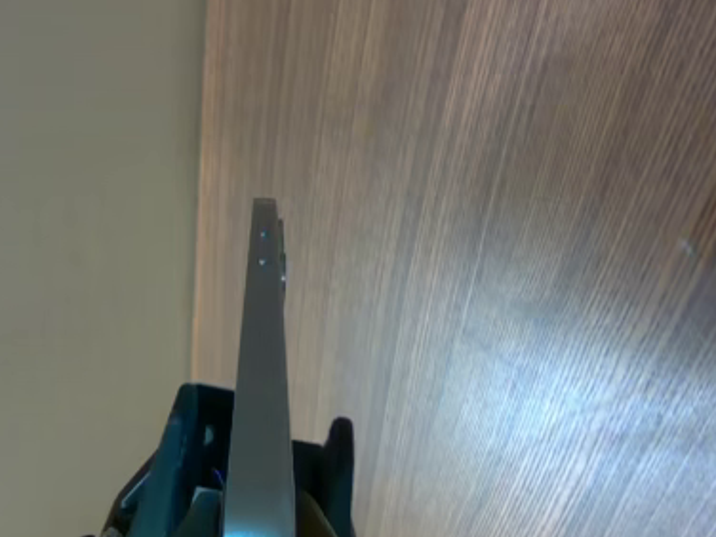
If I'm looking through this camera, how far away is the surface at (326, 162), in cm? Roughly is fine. 45 cm.
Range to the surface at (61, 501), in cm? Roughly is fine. 60 cm.
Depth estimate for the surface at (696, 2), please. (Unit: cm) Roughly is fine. 29 cm.
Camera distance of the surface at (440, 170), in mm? 393 mm.
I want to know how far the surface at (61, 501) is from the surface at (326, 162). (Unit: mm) 456 mm.
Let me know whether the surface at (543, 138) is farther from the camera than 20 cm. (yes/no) Yes.
